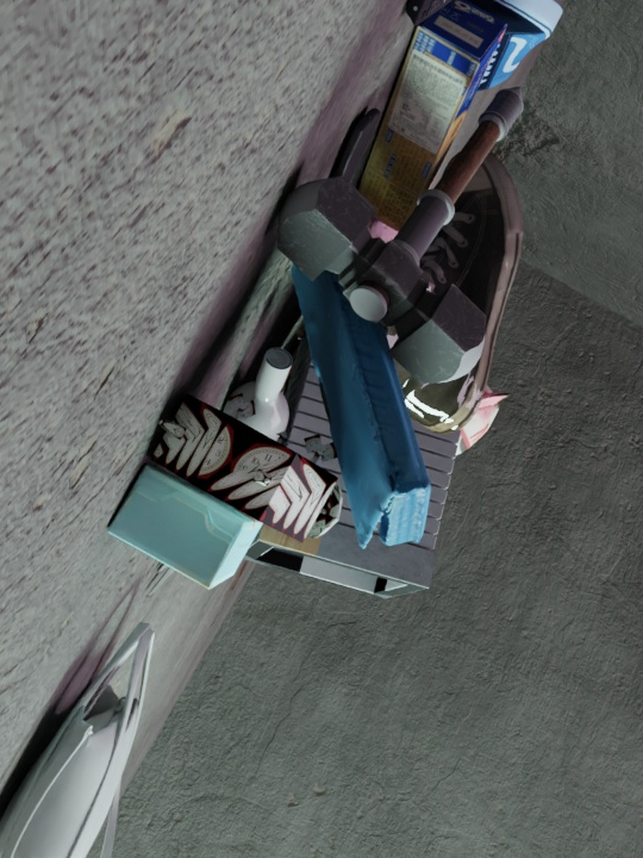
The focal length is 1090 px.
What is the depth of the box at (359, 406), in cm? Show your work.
Opposite edges: (331, 273), (402, 544)
Physical span ≈ 18.6 cm
Apparent span = √((402 - 331)² + (544 - 273)²) = 280 px
Distance from the camera = focal length × physical span / apparent span = 1090 × 18.6 / 280 = 72.4 cm
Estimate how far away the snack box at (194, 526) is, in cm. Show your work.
Opposite edges: (125, 496), (243, 561)
Physical span ≈ 9.3 cm
Apparent span = √((243 - 125)² + (561 - 496)²) = 135 px
Distance from the camera = focal length × physical span / apparent span = 1090 × 9.3 / 135 = 75.1 cm
